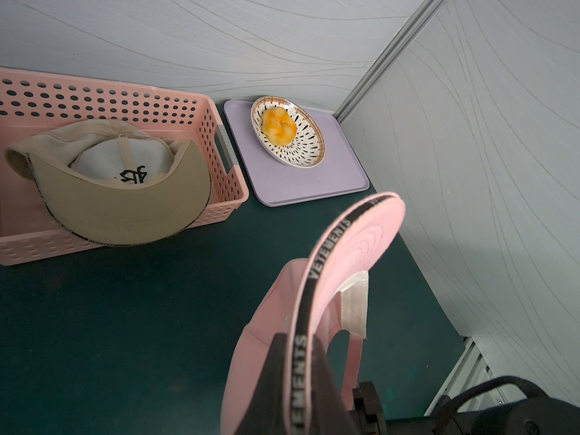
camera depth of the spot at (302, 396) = 67 mm
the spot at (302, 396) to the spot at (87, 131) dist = 447 mm
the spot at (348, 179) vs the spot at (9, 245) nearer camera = The spot at (9, 245)
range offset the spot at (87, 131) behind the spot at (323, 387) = 291 mm
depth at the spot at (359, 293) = 193 mm
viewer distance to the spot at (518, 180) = 518 mm
